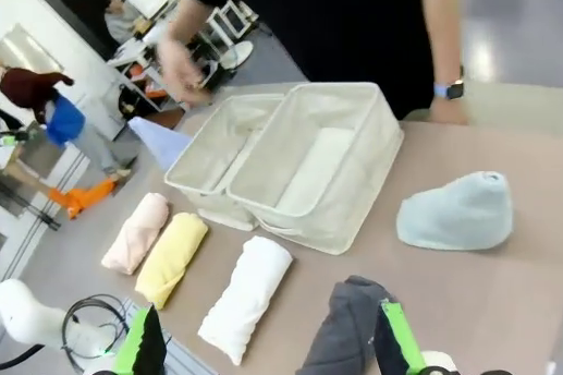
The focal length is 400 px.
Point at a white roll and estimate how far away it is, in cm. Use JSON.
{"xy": [230, 324], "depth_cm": 63.7}
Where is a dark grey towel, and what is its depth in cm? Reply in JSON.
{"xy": [341, 354], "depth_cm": 50.4}
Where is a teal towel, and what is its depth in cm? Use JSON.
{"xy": [464, 215], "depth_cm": 45.1}
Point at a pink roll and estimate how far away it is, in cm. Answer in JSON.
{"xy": [139, 231], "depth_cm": 100.8}
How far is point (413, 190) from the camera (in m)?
0.660
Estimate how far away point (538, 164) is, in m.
0.544
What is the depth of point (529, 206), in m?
0.519
